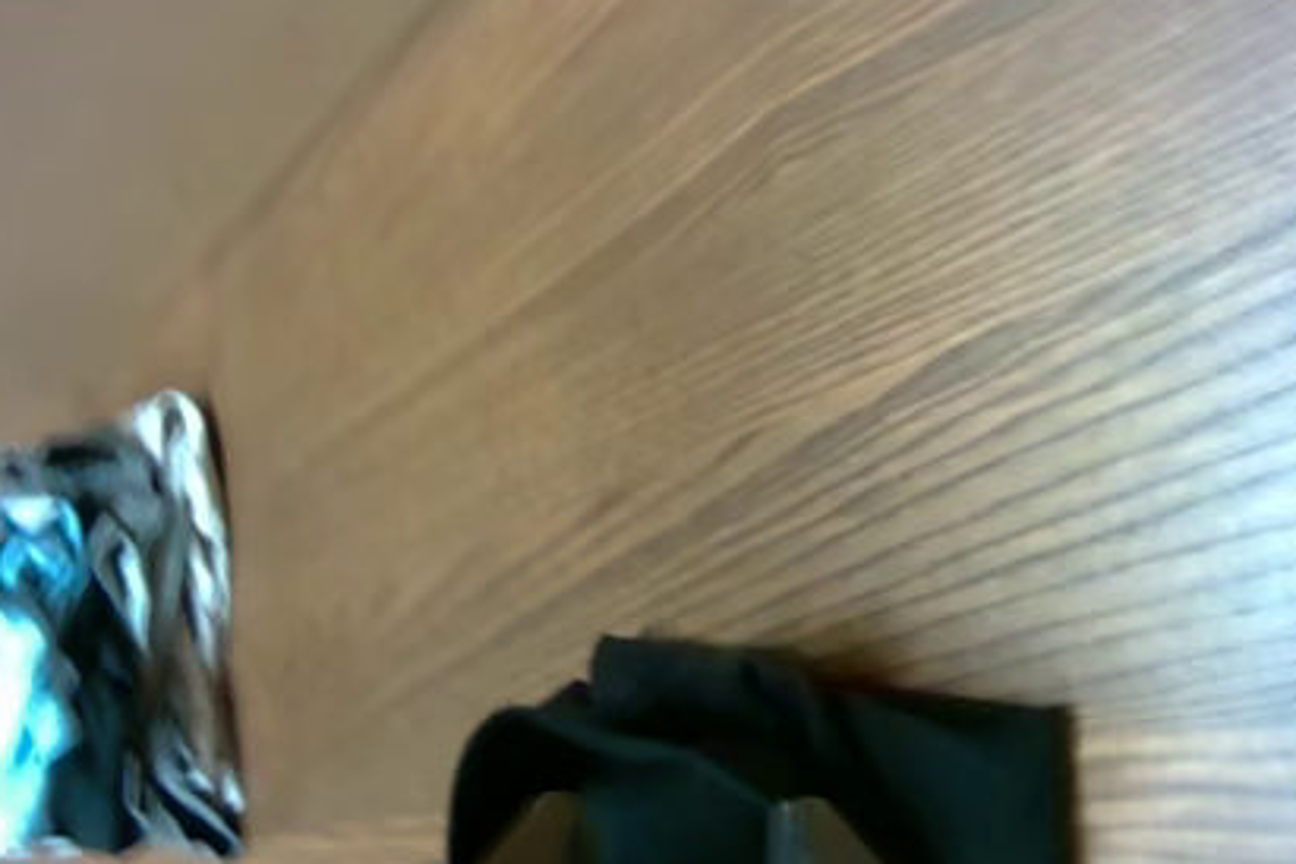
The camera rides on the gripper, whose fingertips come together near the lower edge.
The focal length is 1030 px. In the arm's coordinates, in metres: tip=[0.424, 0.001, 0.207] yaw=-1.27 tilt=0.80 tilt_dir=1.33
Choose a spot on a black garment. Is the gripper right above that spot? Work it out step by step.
Black garment: at (698, 736)
Spot straight below the gripper: (1250, 581)
Gap right in the picture ~ -0.153 m
Gap up in the picture ~ -0.062 m
Picture right, in the arm's axes = (cos(yaw), sin(yaw)) = (cos(-1.27), sin(-1.27)) = (0.296, -0.955)
Picture up, in the arm's axes = (-sin(yaw), cos(yaw)) = (0.955, 0.296)
Move = gap right * picture right + gap up * picture up = -0.153 * (0.296, -0.955) + (-0.062) * (0.955, 0.296) = (-0.104, 0.128) m
New position = tip + move = (0.424, 0.001) + (-0.104, 0.128) = (0.320, 0.129) m
Distance to move = sqrt((-0.104)**2 + 0.128**2) = 0.165 m
Lined up (within 0.02 m)? 0.165 >= 0.02, so no
